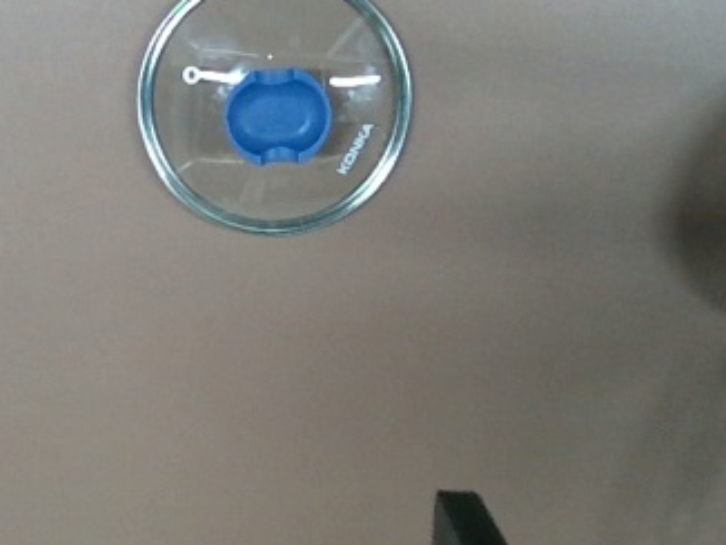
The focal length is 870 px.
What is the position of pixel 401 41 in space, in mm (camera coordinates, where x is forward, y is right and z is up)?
(542, 23, 145)

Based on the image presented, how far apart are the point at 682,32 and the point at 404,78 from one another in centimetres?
17.6

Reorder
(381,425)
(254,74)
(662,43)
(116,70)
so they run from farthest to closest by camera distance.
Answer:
(381,425)
(662,43)
(116,70)
(254,74)

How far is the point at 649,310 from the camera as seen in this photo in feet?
2.048

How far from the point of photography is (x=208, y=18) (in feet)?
1.712

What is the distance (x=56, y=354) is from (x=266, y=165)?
199 millimetres

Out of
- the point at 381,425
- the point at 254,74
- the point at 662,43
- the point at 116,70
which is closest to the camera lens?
the point at 254,74

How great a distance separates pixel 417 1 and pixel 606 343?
270mm

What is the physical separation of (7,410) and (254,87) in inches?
11.83

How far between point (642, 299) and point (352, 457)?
22.8 centimetres

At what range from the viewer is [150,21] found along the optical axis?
1.700 ft

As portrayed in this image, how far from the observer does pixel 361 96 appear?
55.0 centimetres

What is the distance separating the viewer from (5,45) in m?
0.511

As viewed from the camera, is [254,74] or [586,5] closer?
[254,74]

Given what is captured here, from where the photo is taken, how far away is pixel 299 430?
0.625m

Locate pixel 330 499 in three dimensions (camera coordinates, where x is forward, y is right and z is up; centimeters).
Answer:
(64.7, -2.6, -16.6)

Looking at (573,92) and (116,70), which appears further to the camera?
(573,92)

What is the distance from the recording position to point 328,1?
528 millimetres

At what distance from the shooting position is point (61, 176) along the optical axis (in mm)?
543

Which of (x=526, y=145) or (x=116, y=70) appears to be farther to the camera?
(x=526, y=145)

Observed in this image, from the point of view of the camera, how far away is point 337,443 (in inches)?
24.88

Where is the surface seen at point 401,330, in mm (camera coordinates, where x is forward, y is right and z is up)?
(608, 25, -39)

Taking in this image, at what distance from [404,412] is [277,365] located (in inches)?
3.81
